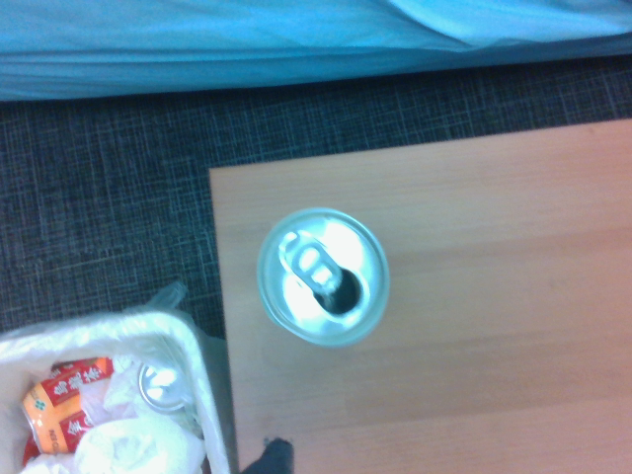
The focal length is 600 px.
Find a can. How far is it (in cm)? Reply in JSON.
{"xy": [323, 280], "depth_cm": 36.5}
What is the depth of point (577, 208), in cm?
39.4
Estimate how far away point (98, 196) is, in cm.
89.1
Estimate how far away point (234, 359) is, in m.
0.384
